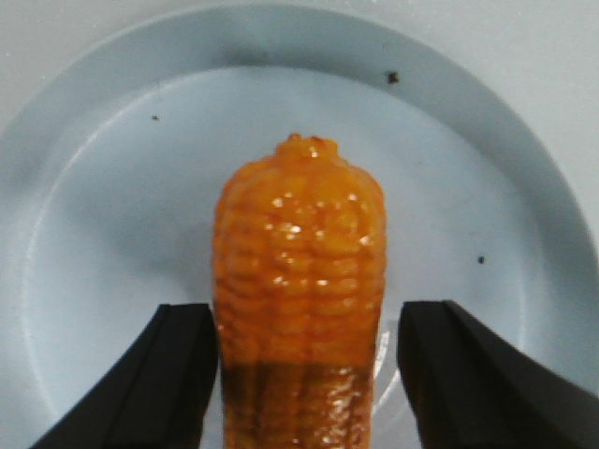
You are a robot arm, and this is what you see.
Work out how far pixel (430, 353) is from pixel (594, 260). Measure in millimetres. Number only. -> 61
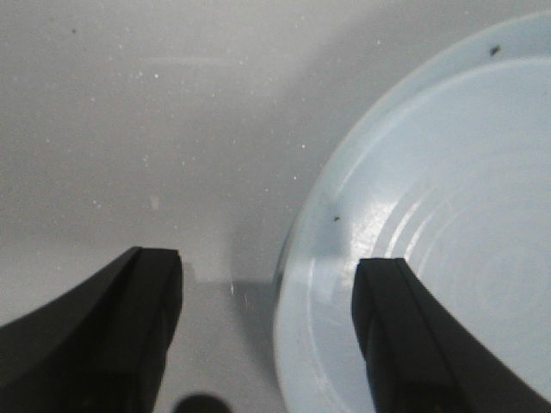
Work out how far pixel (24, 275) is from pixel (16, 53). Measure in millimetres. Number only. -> 68
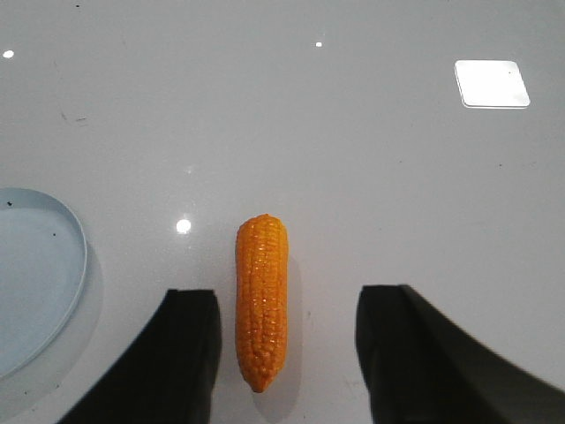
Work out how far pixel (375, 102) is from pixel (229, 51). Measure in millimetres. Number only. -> 193
